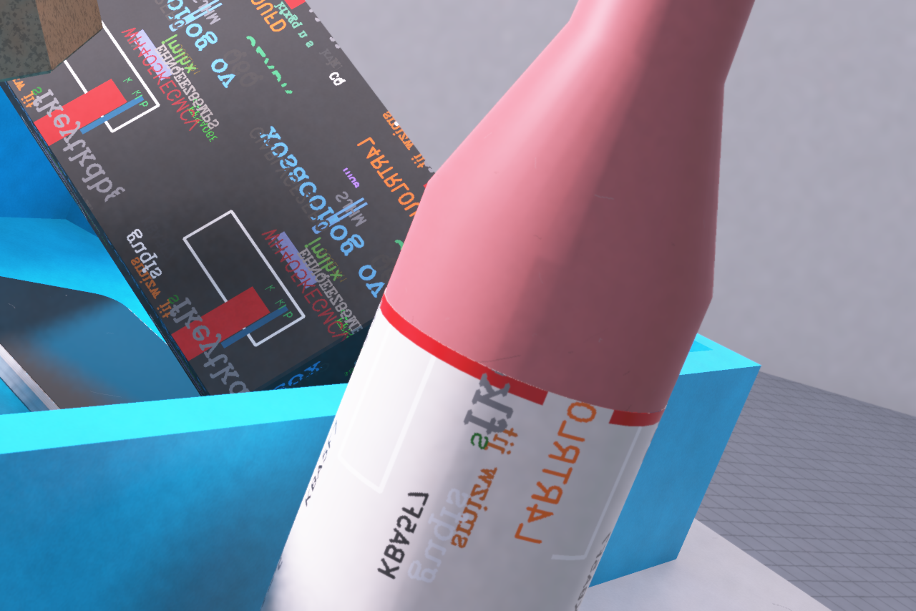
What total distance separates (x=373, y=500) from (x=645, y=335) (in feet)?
0.198

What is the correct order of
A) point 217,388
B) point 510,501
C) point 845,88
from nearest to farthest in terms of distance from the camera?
point 510,501, point 217,388, point 845,88

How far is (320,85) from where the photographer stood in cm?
60.8

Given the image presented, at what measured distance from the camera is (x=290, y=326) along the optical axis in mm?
572

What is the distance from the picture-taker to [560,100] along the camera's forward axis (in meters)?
0.372

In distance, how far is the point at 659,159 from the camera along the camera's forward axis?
0.370 m

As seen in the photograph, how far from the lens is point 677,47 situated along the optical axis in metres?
0.370

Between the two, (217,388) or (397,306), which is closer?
(397,306)

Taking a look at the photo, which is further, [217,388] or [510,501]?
[217,388]

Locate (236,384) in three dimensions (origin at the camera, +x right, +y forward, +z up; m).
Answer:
(-0.062, 0.565, -0.022)

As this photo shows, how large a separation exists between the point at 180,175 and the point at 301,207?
1.51 inches

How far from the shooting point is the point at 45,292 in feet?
2.225

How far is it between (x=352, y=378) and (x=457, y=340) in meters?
0.033

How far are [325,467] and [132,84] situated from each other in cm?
25.0

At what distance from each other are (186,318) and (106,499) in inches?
7.60

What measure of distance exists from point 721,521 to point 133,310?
8.502ft

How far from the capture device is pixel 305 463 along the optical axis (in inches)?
17.55

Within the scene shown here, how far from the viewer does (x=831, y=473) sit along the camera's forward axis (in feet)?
12.626

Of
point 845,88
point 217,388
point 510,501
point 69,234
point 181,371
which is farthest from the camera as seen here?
point 845,88

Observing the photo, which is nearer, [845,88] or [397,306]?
[397,306]

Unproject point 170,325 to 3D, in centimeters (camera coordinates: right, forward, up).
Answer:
(-8.2, 57.5, -0.6)

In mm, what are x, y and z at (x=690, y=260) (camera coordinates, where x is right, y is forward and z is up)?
(44, 377, 8)

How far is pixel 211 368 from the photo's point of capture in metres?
0.568
